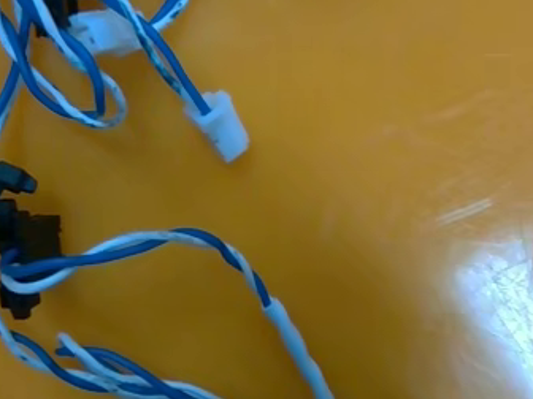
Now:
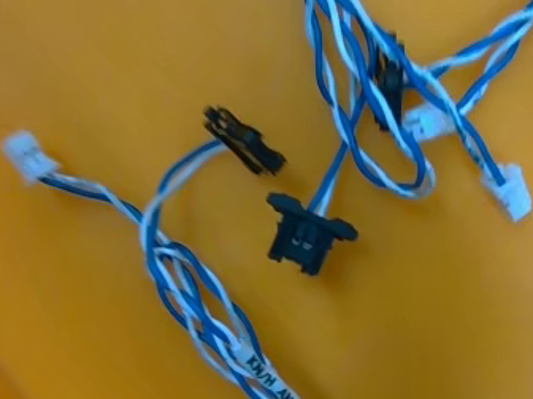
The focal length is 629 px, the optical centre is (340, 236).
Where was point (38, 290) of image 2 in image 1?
out of view
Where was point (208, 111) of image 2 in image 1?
out of view
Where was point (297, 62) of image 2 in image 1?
out of view
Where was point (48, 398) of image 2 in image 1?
out of view
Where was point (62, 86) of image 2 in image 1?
out of view
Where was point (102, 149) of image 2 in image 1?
out of view
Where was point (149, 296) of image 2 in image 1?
out of view
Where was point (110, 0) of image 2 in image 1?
out of view
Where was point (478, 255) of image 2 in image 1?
[193, 204]
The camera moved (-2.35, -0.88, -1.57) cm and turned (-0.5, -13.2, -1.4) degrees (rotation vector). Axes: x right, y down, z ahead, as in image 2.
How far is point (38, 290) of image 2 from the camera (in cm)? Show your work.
Match in image 1: out of view, so can't triangulate
Depth: about 11.9 cm
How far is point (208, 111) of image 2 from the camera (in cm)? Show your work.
Match in image 1: out of view, so can't triangulate
Depth: about 10.7 cm
